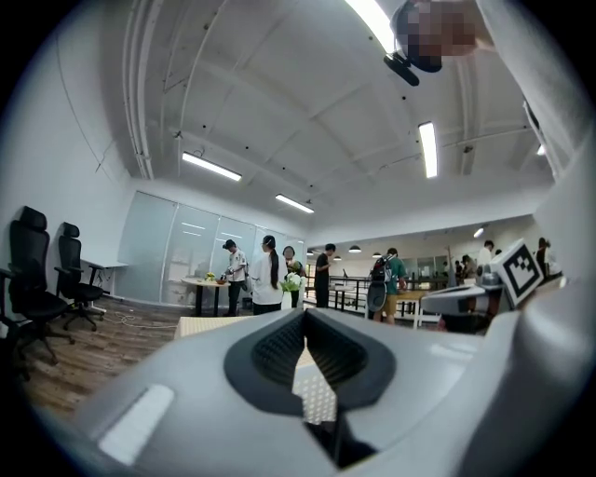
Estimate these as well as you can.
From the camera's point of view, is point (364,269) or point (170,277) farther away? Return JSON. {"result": "point (364,269)"}
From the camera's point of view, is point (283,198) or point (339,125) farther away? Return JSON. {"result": "point (283,198)"}
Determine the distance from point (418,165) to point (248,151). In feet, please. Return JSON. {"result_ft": 13.3}
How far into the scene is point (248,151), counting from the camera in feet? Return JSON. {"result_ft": 9.2}
